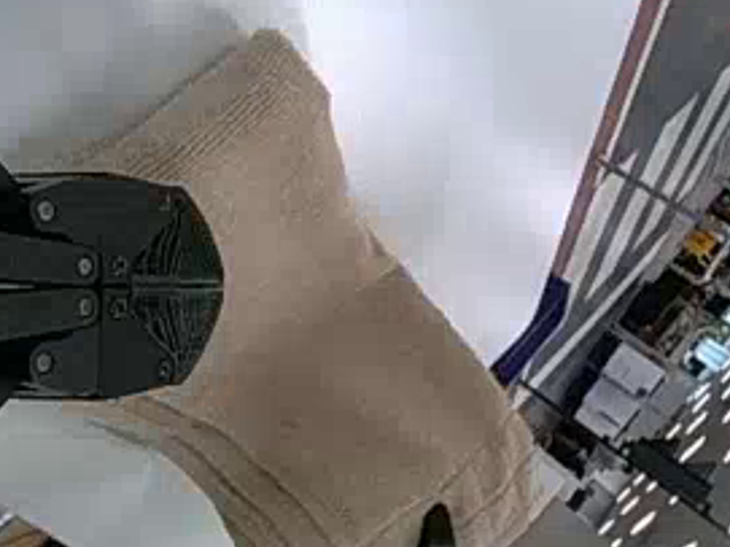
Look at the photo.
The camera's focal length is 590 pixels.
Tell me the distance from the viewpoint to the towel at (316, 357). (Unit: inches)
It may not be in the frame, in which case answer 'not visible'.
around 13.6 inches
Of pixel (707, 149) and pixel (478, 241), which has the smaller depth?
pixel (478, 241)
Which is the closer of the two, pixel (68, 211) or pixel (289, 208)?
pixel (68, 211)
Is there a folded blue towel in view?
no
